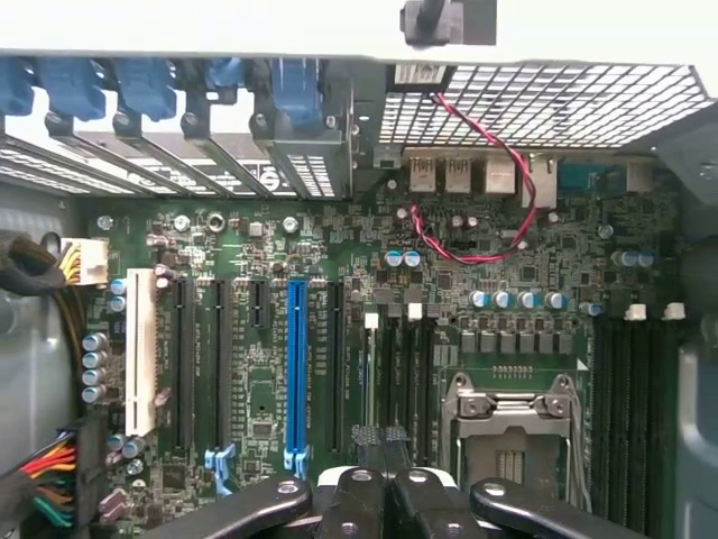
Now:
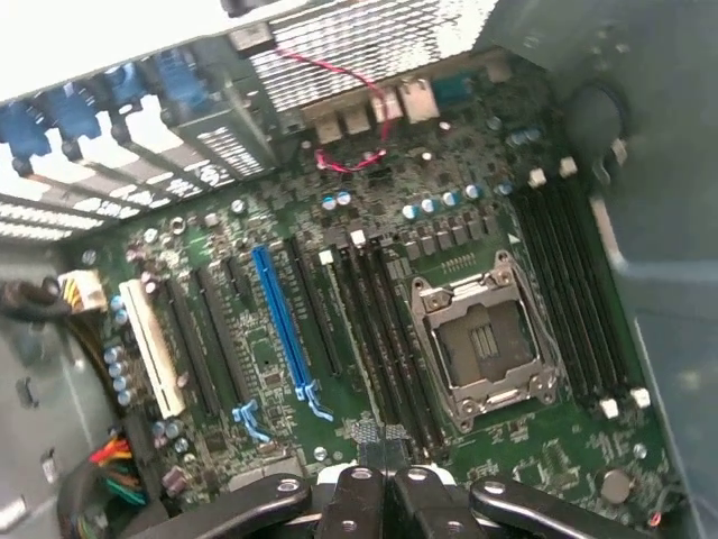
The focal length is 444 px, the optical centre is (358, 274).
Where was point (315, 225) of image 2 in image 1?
[369, 275]
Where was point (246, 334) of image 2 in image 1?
[250, 368]
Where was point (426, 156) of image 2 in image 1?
[522, 245]
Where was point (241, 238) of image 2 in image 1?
[281, 261]
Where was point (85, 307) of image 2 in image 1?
[81, 282]
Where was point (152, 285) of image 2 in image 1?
[164, 281]
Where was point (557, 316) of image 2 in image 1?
[600, 468]
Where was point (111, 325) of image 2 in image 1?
[104, 306]
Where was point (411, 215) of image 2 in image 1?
[480, 303]
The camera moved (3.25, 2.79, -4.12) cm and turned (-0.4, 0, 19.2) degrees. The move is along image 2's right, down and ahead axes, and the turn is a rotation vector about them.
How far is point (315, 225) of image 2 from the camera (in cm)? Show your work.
Match in image 1: (369, 275)
Lens distortion: small
With the camera's turn undone = (369, 275) rotated by (0.4, 0, -19.2) degrees = (368, 268)
Parallax in x = 368 - 315 = 53 px
Pixels from centre = 368 - 358 = 10 px
Depth = (focal length · move right - pixels from centre · move ahead) / parallax = (444 · 3.25 - 10 · (-4.12)) / 53 = (1443 - (-41.2)) / 53 = 1484.2 / 53 = 28.0 cm
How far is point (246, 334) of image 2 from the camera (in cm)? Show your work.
Match in image 1: (250, 368)
Lens distortion: small
With the camera's turn undone = (250, 368) rotated by (0.4, 0, -19.2) degrees = (287, 395)
Parallax in y = 395 - 334 = 61 px
Pixels from centre = 395 - 274 = 121 px
Depth = (focal length · move down - pixels from centre · move ahead) / parallax = (444 · 2.79 - 121 · (-4.12)) / 61 = (1238.76 - (-498.52)) / 61 = 1737.28 / 61 = 28.5 cm
